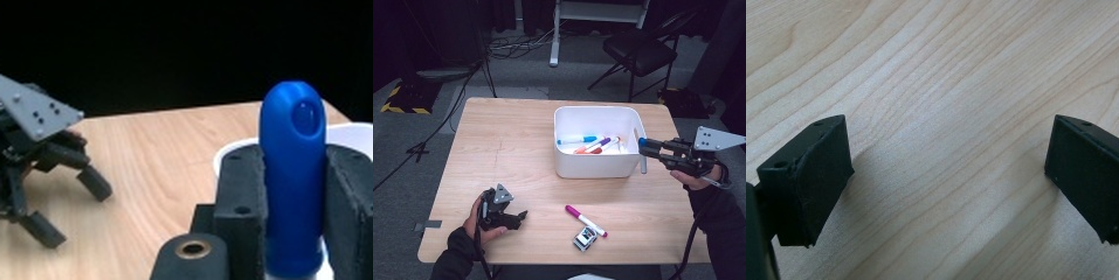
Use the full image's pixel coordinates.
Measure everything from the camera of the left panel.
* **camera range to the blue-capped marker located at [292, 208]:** 10.0 centimeters
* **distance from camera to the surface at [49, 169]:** 49.1 centimeters
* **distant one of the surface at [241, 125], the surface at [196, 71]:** The surface at [196, 71]
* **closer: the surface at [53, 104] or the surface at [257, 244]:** The surface at [257, 244]
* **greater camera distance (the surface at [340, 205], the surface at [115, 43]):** The surface at [115, 43]
